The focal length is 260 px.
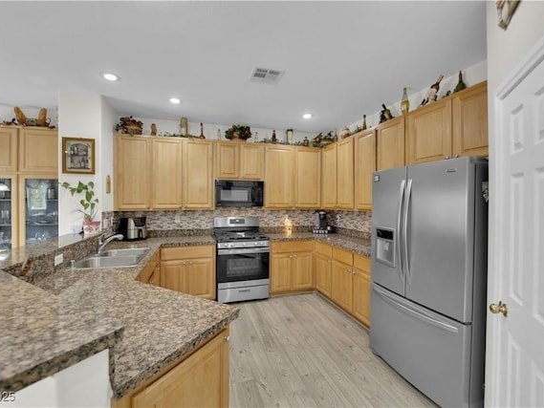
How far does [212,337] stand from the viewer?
111 cm

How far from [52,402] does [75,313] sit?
0.72ft

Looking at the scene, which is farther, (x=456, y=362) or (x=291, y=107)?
(x=291, y=107)

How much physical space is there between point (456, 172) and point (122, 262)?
114 inches

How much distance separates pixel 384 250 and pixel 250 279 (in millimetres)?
1937

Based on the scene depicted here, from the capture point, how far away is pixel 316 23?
5.63ft

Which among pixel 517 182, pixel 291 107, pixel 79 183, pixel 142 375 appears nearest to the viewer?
pixel 142 375

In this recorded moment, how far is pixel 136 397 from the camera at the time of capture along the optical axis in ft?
2.56

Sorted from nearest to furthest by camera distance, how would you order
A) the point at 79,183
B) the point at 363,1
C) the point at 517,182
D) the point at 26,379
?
the point at 26,379, the point at 517,182, the point at 363,1, the point at 79,183

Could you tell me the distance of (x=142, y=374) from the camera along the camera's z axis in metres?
0.76

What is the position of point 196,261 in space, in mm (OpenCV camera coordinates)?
(-987, 747, 3318)

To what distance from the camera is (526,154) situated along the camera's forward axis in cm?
112

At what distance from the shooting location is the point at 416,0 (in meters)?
1.52

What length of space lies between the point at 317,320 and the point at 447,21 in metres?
2.94

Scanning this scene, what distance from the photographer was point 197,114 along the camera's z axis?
3457 mm

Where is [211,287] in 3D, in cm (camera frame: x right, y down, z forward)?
(-80, 110, 339)

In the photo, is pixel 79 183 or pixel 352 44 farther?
pixel 79 183

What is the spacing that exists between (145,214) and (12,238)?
4.85 feet

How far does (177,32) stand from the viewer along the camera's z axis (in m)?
1.80

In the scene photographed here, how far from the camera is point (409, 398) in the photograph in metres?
1.86

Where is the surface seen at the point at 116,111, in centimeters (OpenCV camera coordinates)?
(-205, -122, 333)

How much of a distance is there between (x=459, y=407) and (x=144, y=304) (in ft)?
6.62

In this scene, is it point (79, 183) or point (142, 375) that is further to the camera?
point (79, 183)
